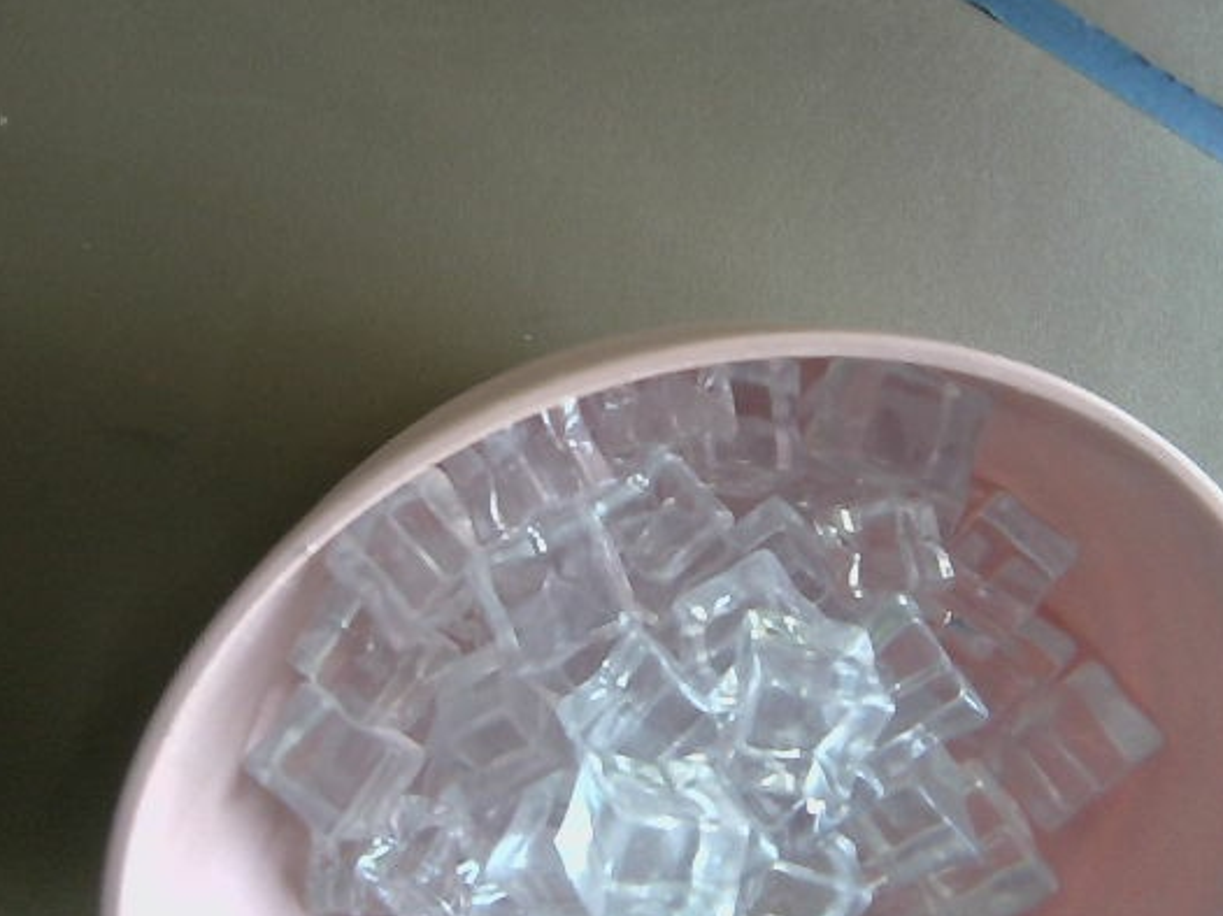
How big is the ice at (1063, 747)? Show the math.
Physical size ~ 3.0 cm
Edges: (1009, 791), (1126, 699)
Size in the image = sqrt((1126 - 1009)**2 + (791 - 699)**2) = 149 px
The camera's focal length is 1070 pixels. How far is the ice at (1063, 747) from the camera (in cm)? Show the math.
Distance = focal length * physical size / size in the image = 1070 * 3.0 / 149 = 21.5 cm
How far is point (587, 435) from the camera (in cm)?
19.3
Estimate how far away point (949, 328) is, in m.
0.256
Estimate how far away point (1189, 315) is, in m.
0.263
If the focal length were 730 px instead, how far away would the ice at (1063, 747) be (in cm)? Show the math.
Distance = focal length * physical size / size in the image = 730 * 3.0 / 149 = 14.7 cm
